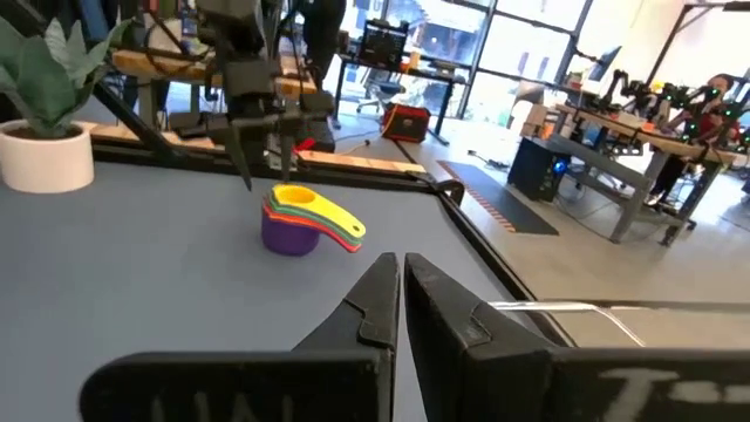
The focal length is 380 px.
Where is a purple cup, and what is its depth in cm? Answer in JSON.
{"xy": [290, 239], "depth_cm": 49.3}
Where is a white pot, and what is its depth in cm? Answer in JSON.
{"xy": [45, 165], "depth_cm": 49.0}
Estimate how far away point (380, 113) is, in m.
4.623
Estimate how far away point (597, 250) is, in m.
2.782
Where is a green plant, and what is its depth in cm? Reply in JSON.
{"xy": [50, 70], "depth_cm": 44.9}
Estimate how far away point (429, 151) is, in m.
4.248
